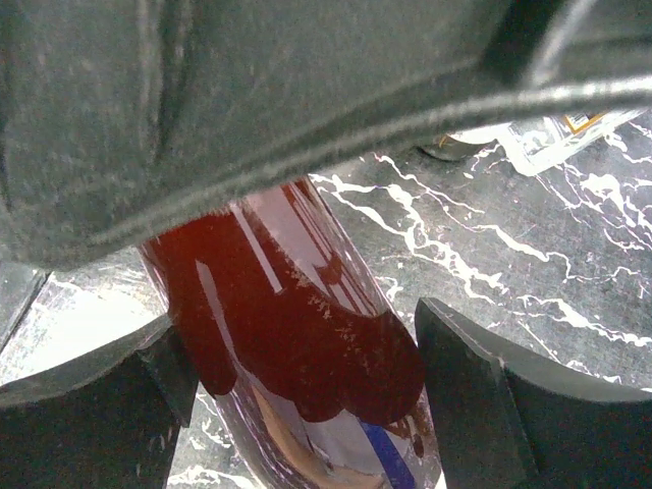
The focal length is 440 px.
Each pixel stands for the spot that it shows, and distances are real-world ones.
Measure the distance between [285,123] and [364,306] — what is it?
57mm

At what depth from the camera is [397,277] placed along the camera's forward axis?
1.030ft

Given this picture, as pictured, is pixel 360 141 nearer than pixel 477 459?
Yes

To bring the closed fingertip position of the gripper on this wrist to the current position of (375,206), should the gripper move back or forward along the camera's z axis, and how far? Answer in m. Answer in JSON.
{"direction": "forward", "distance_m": 0.177}

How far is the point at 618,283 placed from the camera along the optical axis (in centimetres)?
36.0

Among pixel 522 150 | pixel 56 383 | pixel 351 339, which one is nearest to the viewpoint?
pixel 56 383

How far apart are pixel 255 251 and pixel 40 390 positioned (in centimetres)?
4.3

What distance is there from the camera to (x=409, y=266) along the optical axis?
31.9 centimetres

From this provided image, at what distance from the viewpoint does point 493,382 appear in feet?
0.273

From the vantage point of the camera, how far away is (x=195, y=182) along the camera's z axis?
0.061 meters

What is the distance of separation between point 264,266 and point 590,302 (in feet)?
1.129

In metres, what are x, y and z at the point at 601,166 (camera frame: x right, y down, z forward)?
(0.243, -0.069, 0.392)

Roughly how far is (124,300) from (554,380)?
0.820ft

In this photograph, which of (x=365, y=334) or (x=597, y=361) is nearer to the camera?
(x=365, y=334)

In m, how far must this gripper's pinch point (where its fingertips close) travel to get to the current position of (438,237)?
0.204

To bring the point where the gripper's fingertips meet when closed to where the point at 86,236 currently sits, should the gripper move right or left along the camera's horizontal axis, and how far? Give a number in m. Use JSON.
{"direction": "left", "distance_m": 0.033}

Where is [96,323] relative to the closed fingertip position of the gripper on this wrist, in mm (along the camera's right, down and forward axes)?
(-132, 26, 110)

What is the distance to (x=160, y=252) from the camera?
0.278ft

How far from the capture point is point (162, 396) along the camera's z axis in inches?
4.13

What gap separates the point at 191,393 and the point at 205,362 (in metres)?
0.034

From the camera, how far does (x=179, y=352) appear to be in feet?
0.384

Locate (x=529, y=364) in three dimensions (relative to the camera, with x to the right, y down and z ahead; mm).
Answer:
(40, 23, 86)

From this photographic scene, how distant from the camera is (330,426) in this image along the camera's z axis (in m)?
0.110

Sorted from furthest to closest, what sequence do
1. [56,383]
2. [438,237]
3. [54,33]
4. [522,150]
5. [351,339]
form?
[522,150]
[438,237]
[351,339]
[56,383]
[54,33]

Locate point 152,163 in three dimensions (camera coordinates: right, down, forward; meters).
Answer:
(-0.024, -0.011, 0.060)

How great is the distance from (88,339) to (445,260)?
243mm

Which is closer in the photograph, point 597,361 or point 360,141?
point 360,141
